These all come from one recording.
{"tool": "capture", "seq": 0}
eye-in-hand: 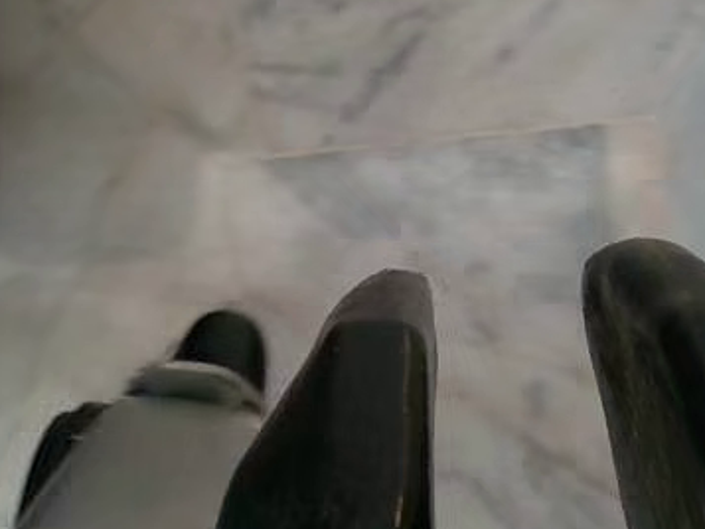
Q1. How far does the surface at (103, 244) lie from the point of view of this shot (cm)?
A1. 63.6 centimeters

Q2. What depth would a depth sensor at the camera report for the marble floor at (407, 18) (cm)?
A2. 65.4 centimeters

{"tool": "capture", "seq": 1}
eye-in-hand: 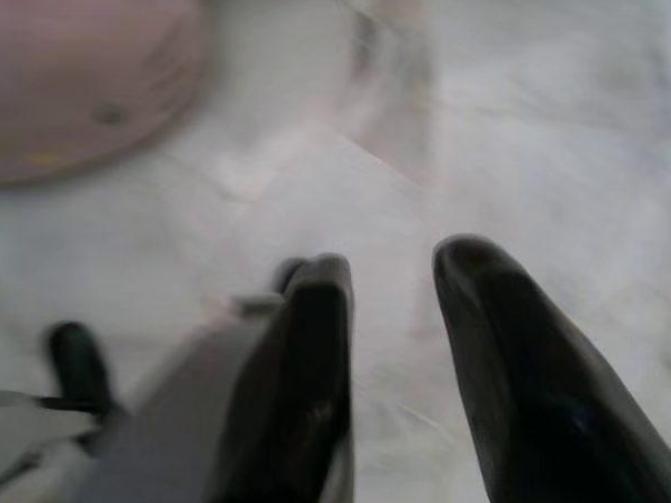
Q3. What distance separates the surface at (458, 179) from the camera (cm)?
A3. 64.9 centimeters

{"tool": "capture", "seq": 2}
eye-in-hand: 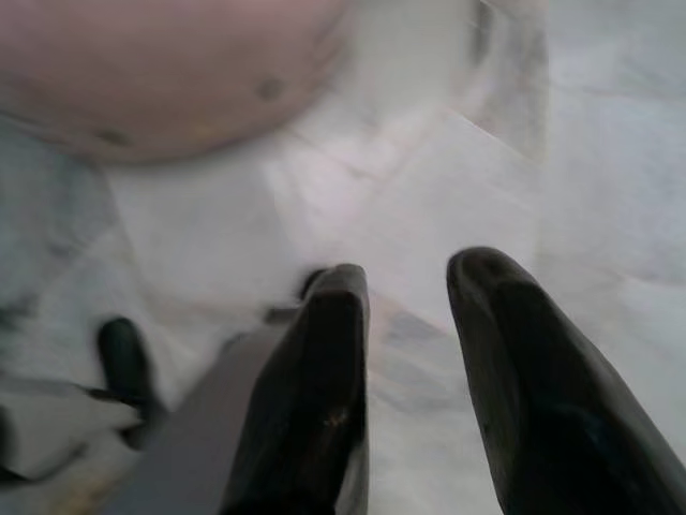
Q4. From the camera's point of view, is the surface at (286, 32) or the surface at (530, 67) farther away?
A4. the surface at (530, 67)

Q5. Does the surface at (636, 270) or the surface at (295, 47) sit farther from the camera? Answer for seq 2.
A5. the surface at (636, 270)

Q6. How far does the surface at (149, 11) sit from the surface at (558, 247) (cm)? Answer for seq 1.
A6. 60.3 centimeters

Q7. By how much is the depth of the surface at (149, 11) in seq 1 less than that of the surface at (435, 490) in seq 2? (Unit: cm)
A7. 21.6 centimeters

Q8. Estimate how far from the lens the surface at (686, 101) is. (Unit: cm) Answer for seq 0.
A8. 68.4 centimeters

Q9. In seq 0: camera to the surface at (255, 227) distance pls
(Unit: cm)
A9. 64.7 centimeters

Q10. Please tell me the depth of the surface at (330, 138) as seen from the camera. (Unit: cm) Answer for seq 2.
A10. 64.6 centimeters

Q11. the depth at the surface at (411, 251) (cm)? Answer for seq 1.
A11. 64.7 centimeters

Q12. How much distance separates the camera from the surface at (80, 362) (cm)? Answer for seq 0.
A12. 63.7 centimeters

